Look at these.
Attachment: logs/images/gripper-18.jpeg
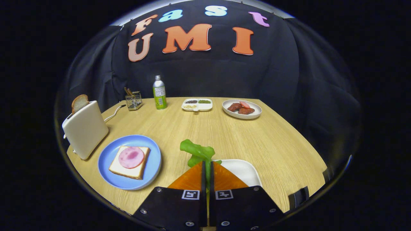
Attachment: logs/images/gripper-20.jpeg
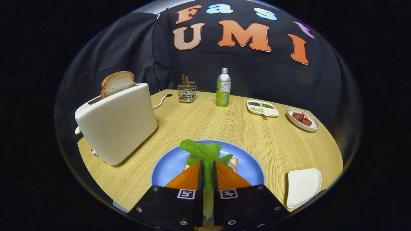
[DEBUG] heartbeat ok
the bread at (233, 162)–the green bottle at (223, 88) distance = 36.0 cm.
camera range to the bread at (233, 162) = 19.2 cm.
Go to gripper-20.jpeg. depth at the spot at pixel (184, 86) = 46.8 cm.
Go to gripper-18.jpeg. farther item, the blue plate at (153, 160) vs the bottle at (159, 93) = The bottle.
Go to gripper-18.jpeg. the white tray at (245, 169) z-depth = 20.5 cm.
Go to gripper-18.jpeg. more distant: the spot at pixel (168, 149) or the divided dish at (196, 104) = The divided dish at (196, 104).
